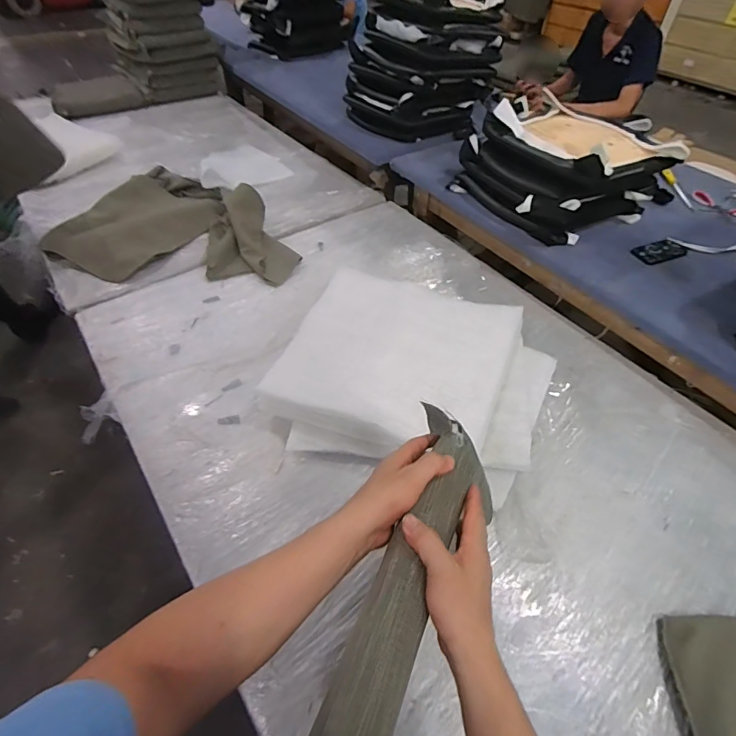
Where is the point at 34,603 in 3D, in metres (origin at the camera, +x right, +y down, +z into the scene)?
(-1.013, 0.713, 1.335)

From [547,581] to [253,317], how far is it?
99.2 centimetres

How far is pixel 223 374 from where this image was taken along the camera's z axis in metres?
1.162

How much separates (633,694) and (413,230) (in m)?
1.414

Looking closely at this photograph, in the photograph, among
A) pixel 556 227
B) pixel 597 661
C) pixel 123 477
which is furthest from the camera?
pixel 123 477

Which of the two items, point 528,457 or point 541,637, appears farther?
point 528,457

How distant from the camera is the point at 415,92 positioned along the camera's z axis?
65.89 inches

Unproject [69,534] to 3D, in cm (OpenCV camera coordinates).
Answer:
(-97.8, 54.6, 143.9)

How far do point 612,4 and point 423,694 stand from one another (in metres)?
2.516

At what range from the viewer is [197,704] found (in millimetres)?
367

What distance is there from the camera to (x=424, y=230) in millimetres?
1647

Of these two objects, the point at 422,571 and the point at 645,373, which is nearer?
the point at 422,571

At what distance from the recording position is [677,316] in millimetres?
1153

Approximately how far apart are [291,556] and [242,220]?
4.435ft

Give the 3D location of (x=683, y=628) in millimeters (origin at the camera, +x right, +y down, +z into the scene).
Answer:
(543, 449, 757)

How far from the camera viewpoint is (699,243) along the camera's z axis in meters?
1.372

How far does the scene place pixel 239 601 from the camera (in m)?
0.395

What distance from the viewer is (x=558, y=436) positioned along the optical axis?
1.041 metres

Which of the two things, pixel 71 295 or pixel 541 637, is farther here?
pixel 71 295

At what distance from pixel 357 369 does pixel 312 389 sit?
0.381ft

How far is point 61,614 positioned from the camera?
135.0cm

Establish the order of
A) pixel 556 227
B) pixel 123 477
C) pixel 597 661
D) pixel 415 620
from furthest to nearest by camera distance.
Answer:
1. pixel 123 477
2. pixel 556 227
3. pixel 597 661
4. pixel 415 620

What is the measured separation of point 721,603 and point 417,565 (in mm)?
757
